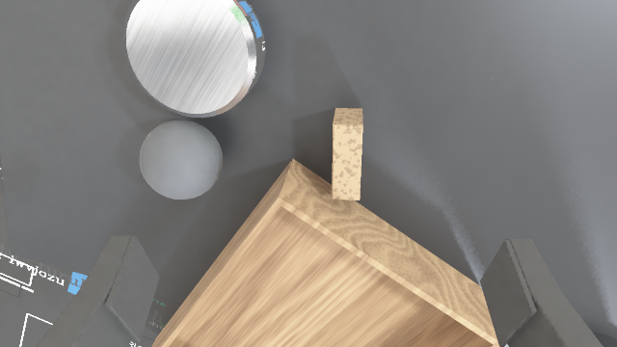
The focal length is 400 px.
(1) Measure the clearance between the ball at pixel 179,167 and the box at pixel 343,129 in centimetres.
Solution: 8
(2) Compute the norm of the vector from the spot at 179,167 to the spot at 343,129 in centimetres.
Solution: 11
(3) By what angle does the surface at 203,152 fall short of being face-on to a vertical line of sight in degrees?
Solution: 63
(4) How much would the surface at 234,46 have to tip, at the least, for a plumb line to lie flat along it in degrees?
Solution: 90
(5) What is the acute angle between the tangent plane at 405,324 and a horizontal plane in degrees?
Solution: 0
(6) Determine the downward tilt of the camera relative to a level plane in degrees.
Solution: 63
